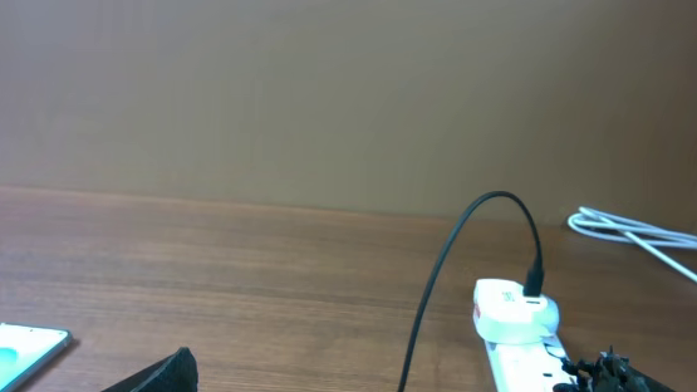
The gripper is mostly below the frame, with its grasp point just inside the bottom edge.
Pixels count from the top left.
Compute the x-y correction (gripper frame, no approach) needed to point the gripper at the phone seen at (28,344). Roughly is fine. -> Left by 11 in, down by 6 in
